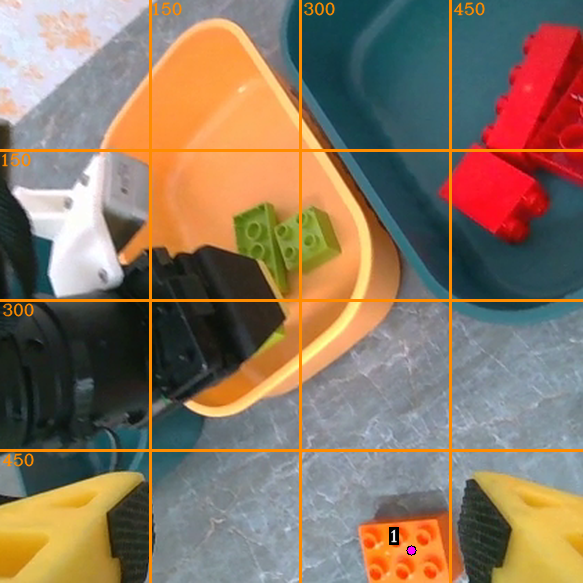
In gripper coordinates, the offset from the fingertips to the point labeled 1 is 5.7 centimetres to the right, 17.4 centimetres down and 12.8 centimetres forward.
